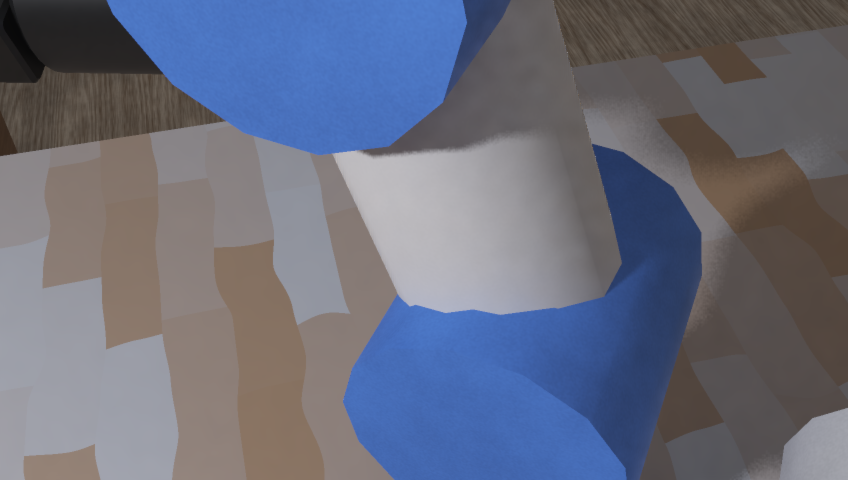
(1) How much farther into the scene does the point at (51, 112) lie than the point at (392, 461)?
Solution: About 169.1 cm
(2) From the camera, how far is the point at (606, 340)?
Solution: About 21.8 cm
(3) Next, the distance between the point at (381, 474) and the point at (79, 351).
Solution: About 16.8 cm
